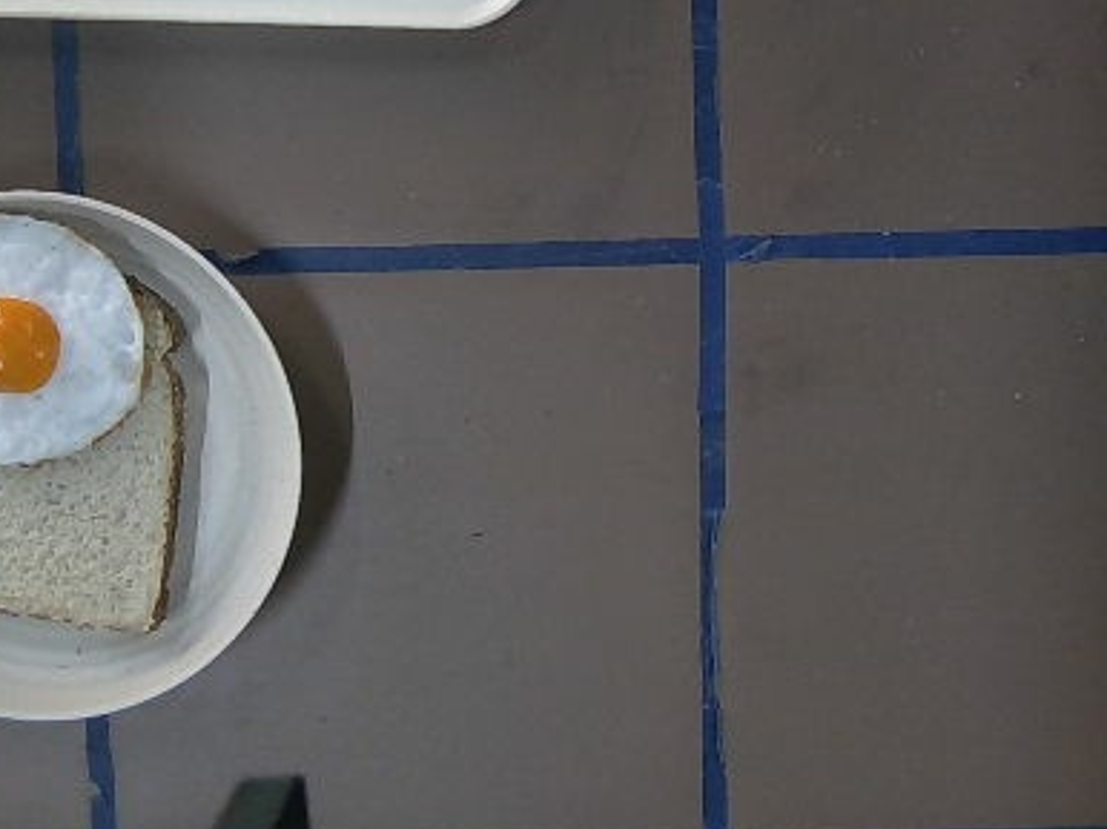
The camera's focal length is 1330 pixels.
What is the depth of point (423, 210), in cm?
51.1
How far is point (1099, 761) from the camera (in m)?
0.53
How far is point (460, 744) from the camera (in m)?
0.53
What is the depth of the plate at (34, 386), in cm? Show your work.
True span ≈ 19.7 cm
Edges: (34, 193), (34, 718)
Span in pixels = 718 − 193 = 525 px
Depth = focal length × true span ÷ span in pixels = 1330 × 19.7 ÷ 525 = 49.9 cm
